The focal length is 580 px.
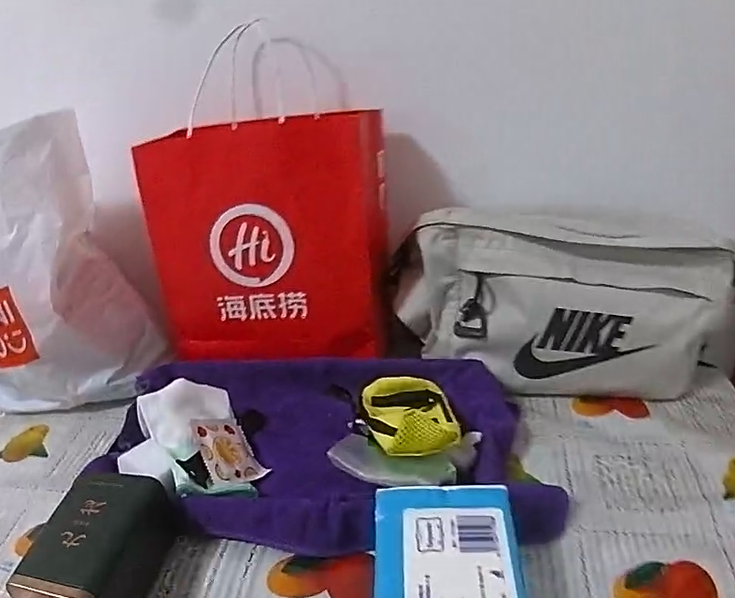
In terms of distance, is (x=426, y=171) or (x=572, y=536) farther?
(x=426, y=171)

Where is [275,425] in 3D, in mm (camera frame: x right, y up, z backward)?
(-88, -118, -531)

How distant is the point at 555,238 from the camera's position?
1.739 ft

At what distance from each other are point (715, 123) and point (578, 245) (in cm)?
27.2

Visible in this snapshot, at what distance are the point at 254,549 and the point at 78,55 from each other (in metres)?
0.608

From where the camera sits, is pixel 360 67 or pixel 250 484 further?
pixel 360 67

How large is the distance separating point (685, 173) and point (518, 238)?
26.1 centimetres

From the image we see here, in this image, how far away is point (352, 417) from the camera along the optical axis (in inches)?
20.85

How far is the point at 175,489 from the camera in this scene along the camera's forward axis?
40.4cm

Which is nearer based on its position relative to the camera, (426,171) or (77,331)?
(77,331)

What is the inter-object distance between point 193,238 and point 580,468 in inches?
16.77

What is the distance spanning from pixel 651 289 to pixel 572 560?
288mm

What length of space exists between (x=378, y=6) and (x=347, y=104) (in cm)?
11.9

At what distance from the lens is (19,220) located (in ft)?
1.611

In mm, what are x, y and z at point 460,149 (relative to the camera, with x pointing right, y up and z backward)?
(101, 171, -629)

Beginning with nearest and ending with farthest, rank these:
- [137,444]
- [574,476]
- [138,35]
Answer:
1. [574,476]
2. [137,444]
3. [138,35]

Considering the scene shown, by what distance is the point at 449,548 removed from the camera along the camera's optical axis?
1.025 ft

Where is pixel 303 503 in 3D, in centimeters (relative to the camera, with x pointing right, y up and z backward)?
(-4.5, -14.2, -38.4)

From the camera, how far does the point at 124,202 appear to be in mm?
676

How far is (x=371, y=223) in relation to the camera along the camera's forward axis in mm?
564

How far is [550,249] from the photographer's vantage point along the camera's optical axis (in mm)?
534

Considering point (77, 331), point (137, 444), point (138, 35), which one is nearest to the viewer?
point (137, 444)

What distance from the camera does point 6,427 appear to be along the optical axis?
575 mm
